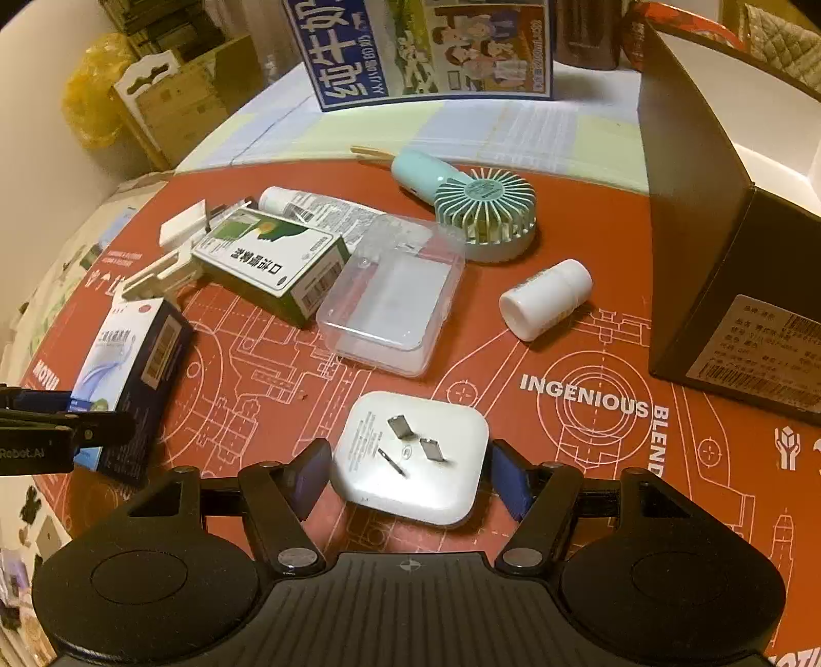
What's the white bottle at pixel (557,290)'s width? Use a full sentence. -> A grasp on the white bottle at pixel (557,290) requires a jaw opening of about 2.6 cm.
